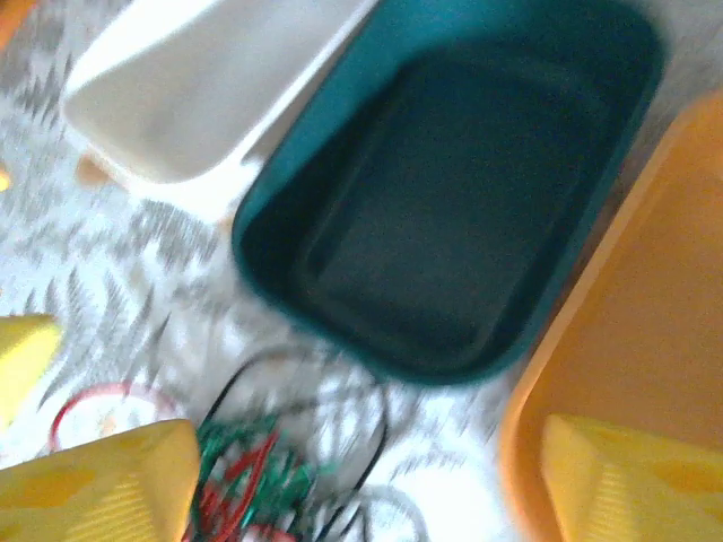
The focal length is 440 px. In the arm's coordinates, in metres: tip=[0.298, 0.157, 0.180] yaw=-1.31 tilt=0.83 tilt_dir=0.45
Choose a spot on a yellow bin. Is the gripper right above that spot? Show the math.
Yellow bin: pixel (628, 356)
Spot straight below the gripper: (429, 440)
Error right in the picture ≈ 0.110 m
Error up in the picture ≈ 0.039 m
Picture right, in the arm's axes = (cos(yaw), sin(yaw)) = (cos(-1.31), sin(-1.31)) = (0.258, -0.966)
Picture up, in the arm's axes = (-sin(yaw), cos(yaw)) = (0.966, 0.258)
Move = error right · picture right + error up · picture up = 0.110 · (0.258, -0.966) + 0.039 · (0.966, 0.258) = (0.066, -0.096) m
Goal = tip + move = (0.298, 0.157) + (0.066, -0.096) = (0.364, 0.061) m
Distance to move = √(0.066² + (-0.096)²) = 0.116 m
Lined up (within 0.02 m)? 0.116 ≥ 0.02, so no
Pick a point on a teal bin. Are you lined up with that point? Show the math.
Teal bin: pixel (418, 217)
Spot straight below the gripper: (429, 440)
Error right in the picture ≈ 0.003 m
Error up in the picture ≈ 0.134 m
Picture right, in the arm's axes = (cos(yaw), sin(yaw)) = (cos(-1.31), sin(-1.31)) = (0.258, -0.966)
Picture up, in the arm's axes = (-sin(yaw), cos(yaw)) = (0.966, 0.258)
Move = error right · picture right + error up · picture up = 0.003 · (0.258, -0.966) + 0.134 · (0.966, 0.258) = (0.130, 0.032) m
Goal = tip + move = (0.298, 0.157) + (0.130, 0.032) = (0.428, 0.189) m
Distance to move = √(0.130² + 0.032²) = 0.134 m
Lined up (within 0.02 m)? 0.134 ≥ 0.02, so no
